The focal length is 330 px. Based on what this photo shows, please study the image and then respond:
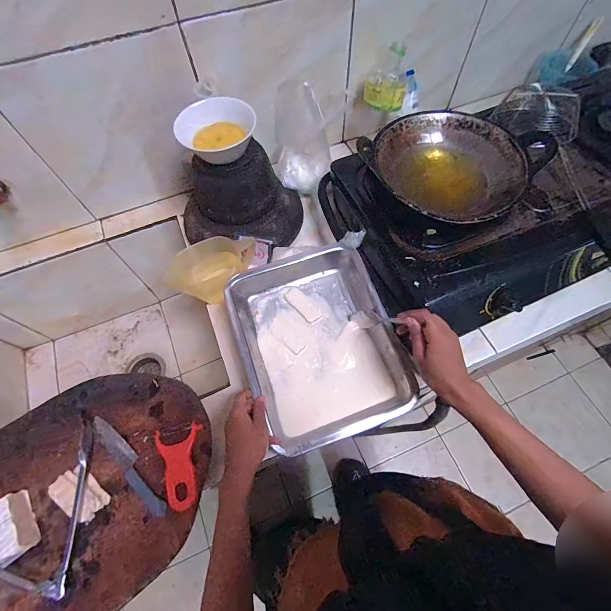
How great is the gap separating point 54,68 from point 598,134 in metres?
0.928

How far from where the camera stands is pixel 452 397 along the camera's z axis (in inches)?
16.34

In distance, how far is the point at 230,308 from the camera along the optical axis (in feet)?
1.781

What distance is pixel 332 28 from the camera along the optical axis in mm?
586

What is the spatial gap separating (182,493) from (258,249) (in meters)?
0.413

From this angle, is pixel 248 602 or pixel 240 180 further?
pixel 240 180

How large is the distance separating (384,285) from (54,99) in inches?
24.36

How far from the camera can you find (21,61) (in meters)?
0.465

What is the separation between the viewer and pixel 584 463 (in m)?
1.181

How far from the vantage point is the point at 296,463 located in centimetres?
118.1

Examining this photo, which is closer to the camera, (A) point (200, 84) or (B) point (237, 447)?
(B) point (237, 447)

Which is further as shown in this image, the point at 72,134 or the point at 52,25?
the point at 72,134

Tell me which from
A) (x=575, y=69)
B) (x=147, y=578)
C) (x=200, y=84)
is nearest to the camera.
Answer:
(x=147, y=578)

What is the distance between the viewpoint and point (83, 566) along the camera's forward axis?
16.73 inches

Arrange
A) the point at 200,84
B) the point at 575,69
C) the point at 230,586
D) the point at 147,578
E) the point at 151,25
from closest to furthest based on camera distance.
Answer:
the point at 230,586 < the point at 147,578 < the point at 151,25 < the point at 200,84 < the point at 575,69

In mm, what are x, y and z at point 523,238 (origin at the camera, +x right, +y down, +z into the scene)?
(356, -110, 535)

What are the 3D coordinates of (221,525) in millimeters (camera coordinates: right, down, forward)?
(-95, 247, 369)

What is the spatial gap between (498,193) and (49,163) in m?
0.771

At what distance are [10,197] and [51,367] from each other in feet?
1.532

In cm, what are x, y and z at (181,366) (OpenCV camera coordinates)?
(-32.9, 16.2, 86.6)

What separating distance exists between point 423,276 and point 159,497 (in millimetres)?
495

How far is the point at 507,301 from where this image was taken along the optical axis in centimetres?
50.5

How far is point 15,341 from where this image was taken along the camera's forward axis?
0.831 metres
